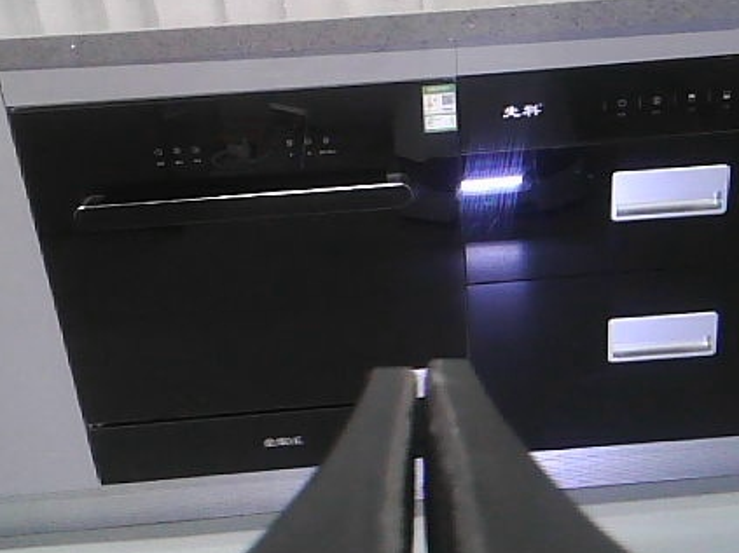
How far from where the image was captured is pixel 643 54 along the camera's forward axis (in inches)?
43.79

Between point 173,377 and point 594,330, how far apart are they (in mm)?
631

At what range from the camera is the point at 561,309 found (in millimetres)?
1294

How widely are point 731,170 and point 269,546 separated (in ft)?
4.056

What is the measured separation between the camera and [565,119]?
3.793 ft

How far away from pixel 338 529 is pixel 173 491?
4.713 ft

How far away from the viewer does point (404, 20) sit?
108.3 cm

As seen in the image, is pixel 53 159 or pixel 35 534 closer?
pixel 53 159

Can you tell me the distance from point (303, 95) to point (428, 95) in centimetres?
16.6

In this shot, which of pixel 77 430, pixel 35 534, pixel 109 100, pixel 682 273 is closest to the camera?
pixel 109 100

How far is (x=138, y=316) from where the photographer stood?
1.282 meters

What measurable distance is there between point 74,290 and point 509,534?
125.6 cm

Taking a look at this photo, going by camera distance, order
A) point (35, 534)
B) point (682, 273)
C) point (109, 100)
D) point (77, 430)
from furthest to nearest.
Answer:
point (35, 534)
point (77, 430)
point (682, 273)
point (109, 100)

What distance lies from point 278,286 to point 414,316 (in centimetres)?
20.4

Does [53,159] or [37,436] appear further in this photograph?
[37,436]

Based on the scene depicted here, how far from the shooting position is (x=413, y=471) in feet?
0.333

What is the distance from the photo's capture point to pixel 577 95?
1140 mm

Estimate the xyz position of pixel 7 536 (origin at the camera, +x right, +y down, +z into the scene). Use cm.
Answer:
(-57.4, 41.2, 147.9)

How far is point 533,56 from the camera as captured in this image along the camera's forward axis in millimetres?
1112

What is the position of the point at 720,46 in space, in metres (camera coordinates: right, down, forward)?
(0.458, -0.300, 1.107)

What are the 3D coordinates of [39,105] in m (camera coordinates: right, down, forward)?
(-0.425, -0.222, 1.142)

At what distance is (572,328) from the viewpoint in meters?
1.311

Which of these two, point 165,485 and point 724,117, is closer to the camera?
point 724,117
